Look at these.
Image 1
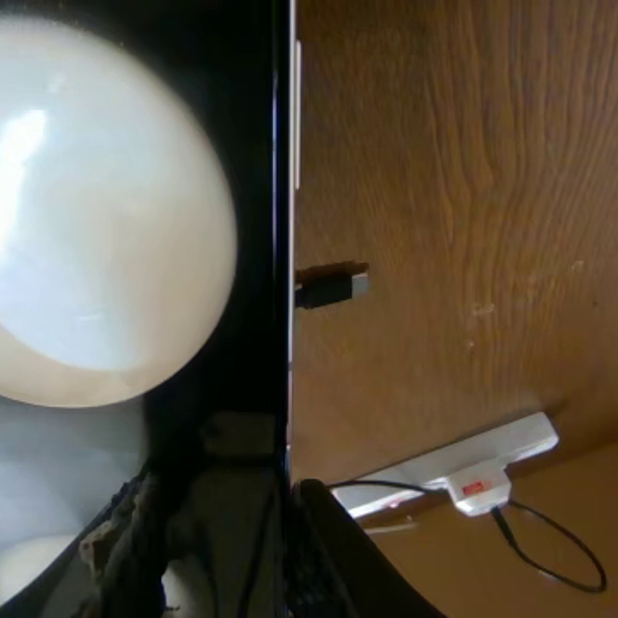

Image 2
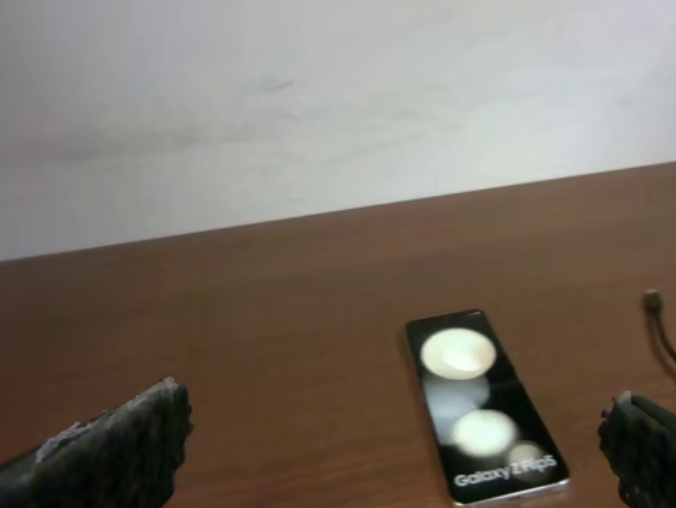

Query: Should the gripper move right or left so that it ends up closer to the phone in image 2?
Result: right
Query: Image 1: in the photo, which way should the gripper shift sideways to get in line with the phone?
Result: left
